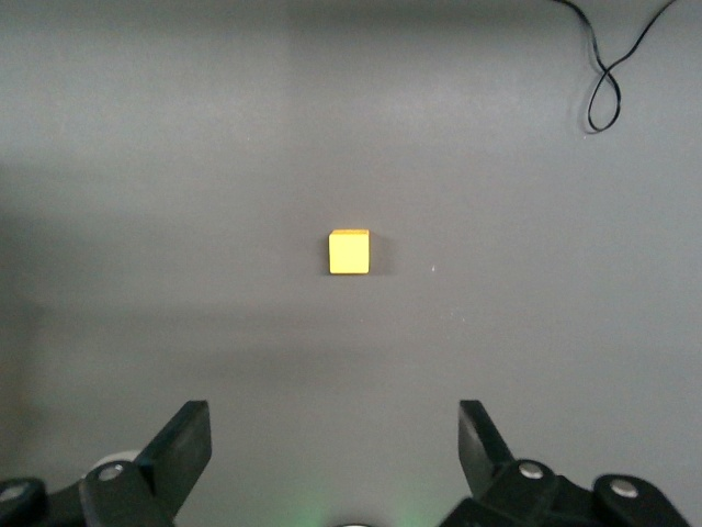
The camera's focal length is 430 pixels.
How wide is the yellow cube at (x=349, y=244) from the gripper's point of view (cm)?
5.1 cm
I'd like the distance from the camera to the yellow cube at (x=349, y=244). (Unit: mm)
544 mm
